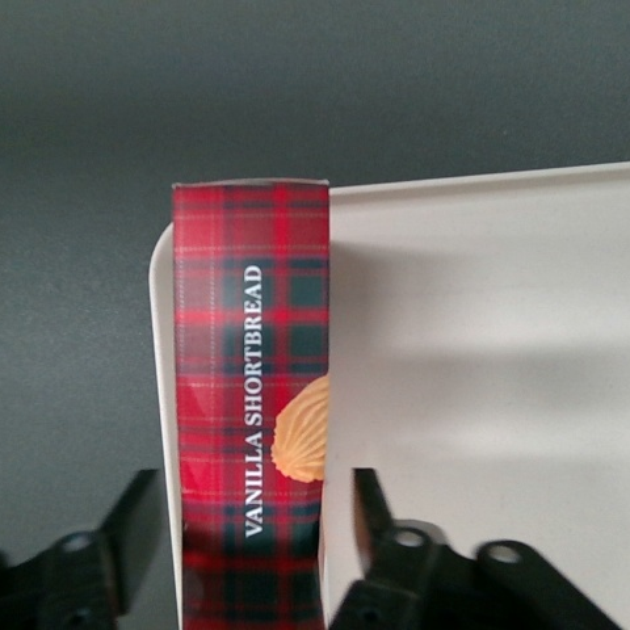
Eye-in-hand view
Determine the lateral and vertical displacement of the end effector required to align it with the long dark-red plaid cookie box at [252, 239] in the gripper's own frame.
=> 3 mm to the right, 78 mm up
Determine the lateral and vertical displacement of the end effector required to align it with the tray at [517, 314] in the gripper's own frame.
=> 115 mm to the right, 44 mm up
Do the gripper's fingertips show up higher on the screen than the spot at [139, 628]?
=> yes
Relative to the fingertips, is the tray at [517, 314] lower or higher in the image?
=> higher
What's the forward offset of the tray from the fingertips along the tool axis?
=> 73 mm
